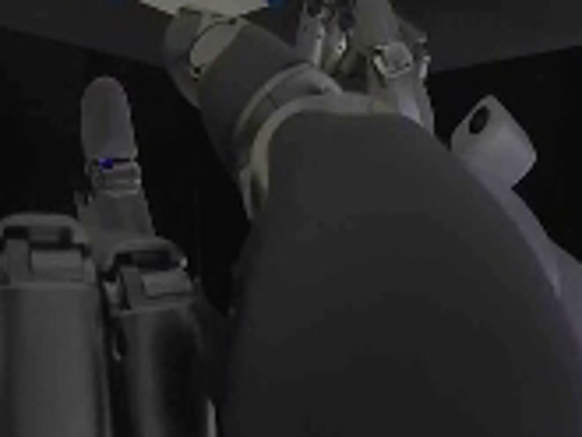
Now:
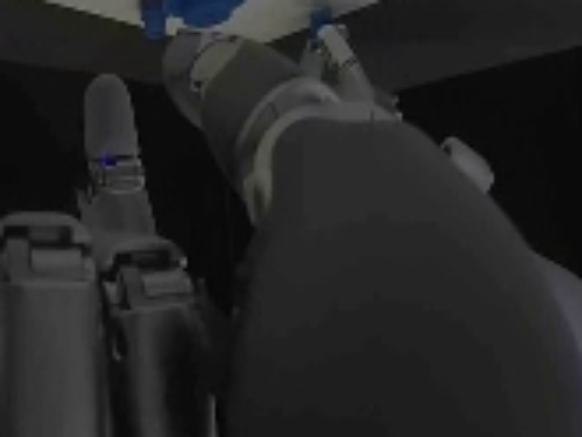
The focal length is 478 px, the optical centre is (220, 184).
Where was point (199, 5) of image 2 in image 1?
out of view
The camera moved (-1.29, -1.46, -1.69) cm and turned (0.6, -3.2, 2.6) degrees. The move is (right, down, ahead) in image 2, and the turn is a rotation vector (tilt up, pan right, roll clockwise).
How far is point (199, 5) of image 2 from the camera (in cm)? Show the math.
Match in image 1: out of view, so can't triangulate
Estimated depth ≈ 31.2 cm
